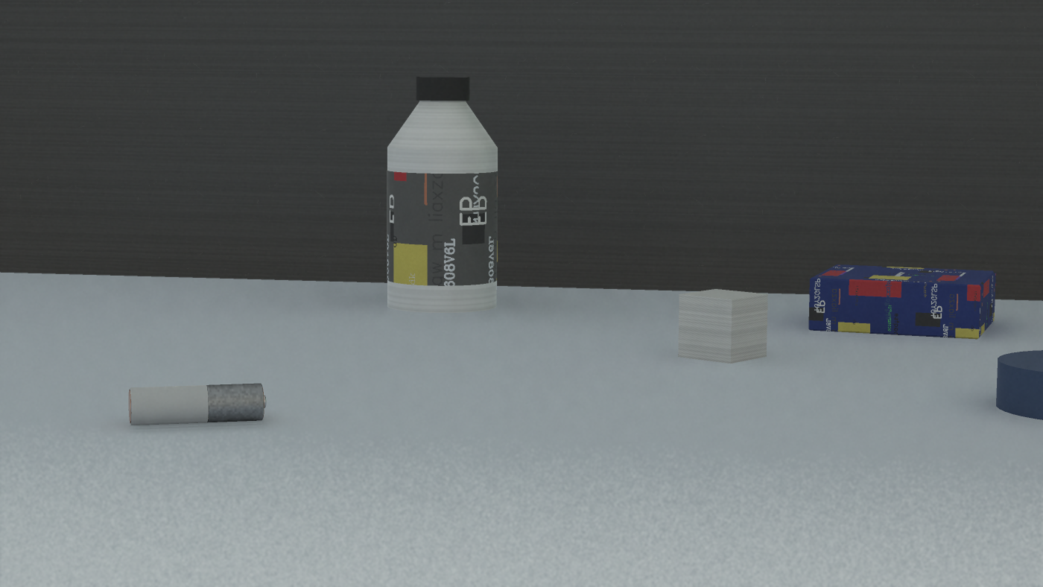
The depth of the battery at (196, 404) is 743 mm.
With the bottle at (442, 205) set to zero depth, the spot at (328, 264) sits at 303 mm.
Along the camera's viewing axis, the spot at (380, 223) is 1371 mm out.
Comparing how far the cube at (723, 325) and the spot at (734, 112) are from the camera, the farther is the spot at (734, 112).
In this image, the depth of the box at (902, 301) is roughly 1008 mm.
The spot at (742, 22) has a depth from the camera of 1315 mm.
From the viewpoint of this photo, the spot at (478, 145) is 1084 mm away.
